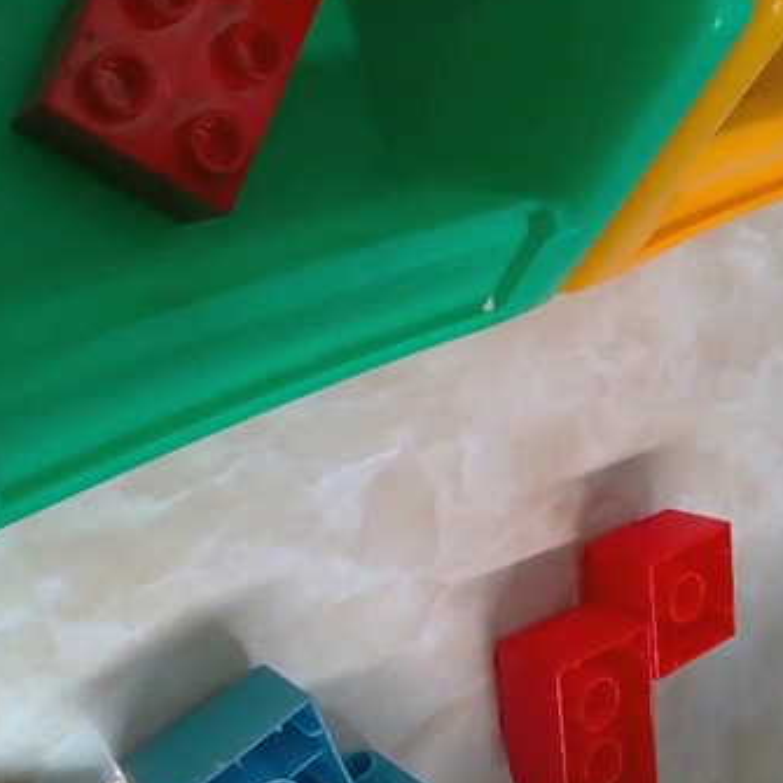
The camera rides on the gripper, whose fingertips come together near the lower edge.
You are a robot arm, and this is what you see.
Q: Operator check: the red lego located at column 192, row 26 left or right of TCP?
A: To center on the red lego located at column 192, row 26, the arm must translate left.
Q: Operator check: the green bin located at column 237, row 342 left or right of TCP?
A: To center on the green bin located at column 237, row 342, the arm must translate left.
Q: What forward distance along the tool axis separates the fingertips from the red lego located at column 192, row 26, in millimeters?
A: The forward distance from the fingertips along the gripper's pointing direction to the red lego located at column 192, row 26 is 81 millimeters.
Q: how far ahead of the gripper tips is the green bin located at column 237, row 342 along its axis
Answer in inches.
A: Ignoring sideways offset, the green bin located at column 237, row 342 is ahead of the fingertips along the gripper's pointing direction by 2.0 inches.
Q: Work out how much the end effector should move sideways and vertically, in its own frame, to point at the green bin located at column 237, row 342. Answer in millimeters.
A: To line the gripper up with the green bin located at column 237, row 342 in its own frame, it should move 21 millimeters left and 28 millimeters up.
